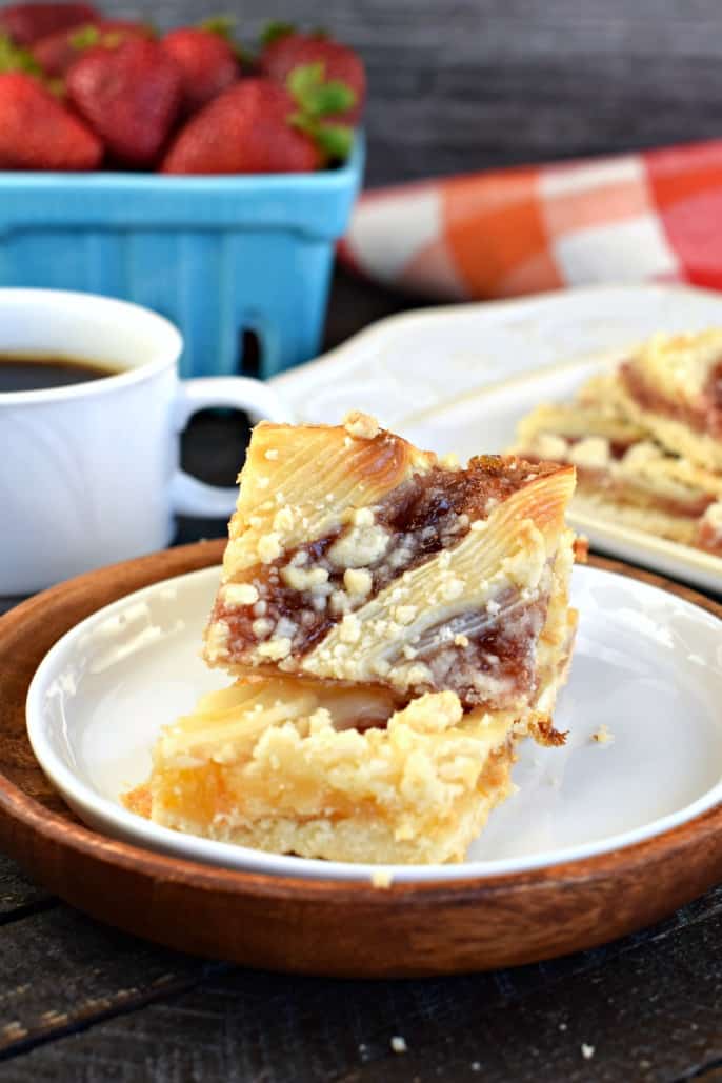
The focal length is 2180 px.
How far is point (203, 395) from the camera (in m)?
0.478
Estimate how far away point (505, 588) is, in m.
0.374
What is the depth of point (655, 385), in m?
0.512
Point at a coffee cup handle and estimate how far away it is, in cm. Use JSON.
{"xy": [219, 397], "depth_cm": 47.9}
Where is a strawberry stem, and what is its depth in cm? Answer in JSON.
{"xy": [321, 108], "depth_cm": 58.4}
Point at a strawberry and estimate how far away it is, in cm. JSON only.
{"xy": [265, 128], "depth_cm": 56.7}
